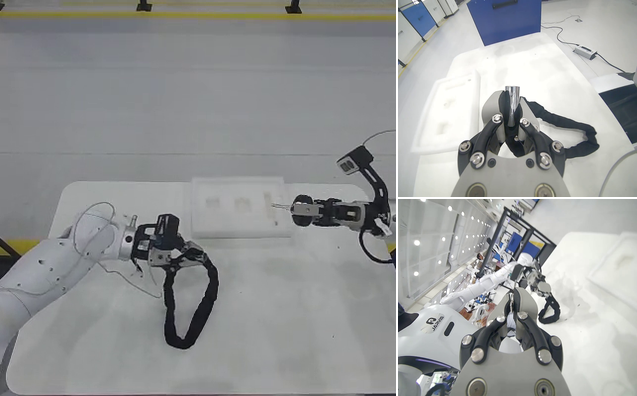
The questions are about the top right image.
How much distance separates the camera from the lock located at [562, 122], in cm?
23.1 cm
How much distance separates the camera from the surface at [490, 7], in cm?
46.0 cm
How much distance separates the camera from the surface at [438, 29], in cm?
352.8 cm
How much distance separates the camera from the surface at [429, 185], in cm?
21.3 cm
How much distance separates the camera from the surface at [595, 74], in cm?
101.0 cm
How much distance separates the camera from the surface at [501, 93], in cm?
10.9 cm
